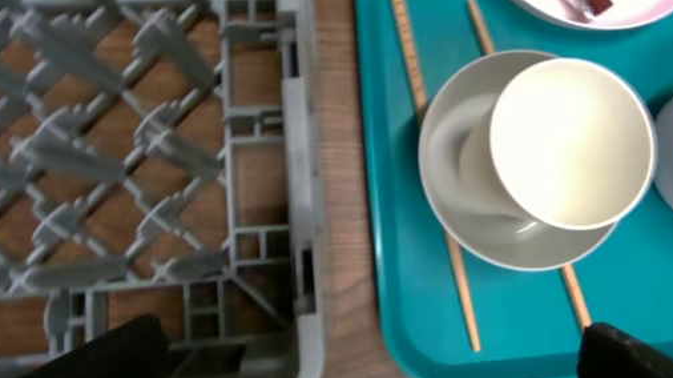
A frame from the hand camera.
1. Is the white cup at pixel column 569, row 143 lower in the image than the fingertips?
No.
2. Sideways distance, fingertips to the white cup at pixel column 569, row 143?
Right 86 mm.
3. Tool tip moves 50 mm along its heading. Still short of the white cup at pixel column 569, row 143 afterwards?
Yes.
